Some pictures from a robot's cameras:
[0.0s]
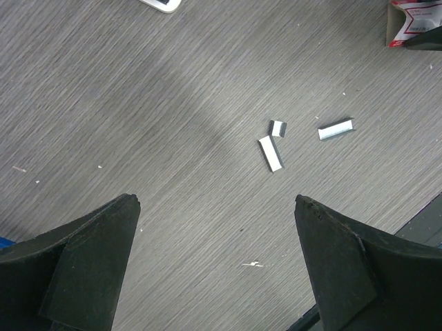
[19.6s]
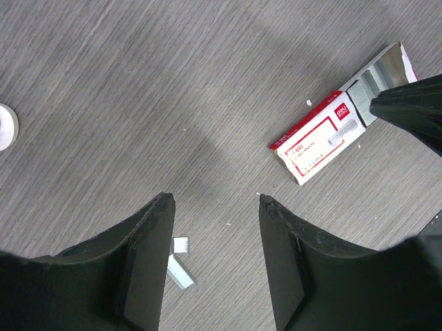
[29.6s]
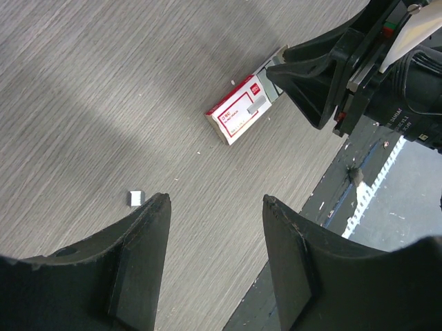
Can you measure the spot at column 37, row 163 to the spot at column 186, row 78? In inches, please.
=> roughly 5.6 inches
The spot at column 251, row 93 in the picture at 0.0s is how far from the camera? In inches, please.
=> roughly 9.8 inches
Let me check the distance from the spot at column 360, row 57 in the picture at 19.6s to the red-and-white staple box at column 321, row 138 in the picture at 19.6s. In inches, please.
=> roughly 2.7 inches
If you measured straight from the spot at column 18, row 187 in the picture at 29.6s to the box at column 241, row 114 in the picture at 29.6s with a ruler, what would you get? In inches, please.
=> roughly 7.9 inches
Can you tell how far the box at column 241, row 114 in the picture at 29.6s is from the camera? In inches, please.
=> roughly 10.9 inches
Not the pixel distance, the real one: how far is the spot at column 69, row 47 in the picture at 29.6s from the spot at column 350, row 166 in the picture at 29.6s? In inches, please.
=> roughly 14.8 inches
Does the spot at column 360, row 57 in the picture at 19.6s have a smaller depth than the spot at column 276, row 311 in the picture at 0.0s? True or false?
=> true
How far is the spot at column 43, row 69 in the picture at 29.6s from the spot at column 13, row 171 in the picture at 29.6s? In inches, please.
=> roughly 3.1 inches
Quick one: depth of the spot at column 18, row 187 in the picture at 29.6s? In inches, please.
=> roughly 8.0 inches
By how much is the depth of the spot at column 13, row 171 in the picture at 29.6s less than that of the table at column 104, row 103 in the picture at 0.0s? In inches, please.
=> 1.3 inches
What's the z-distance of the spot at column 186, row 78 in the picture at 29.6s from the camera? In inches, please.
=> roughly 10.0 inches
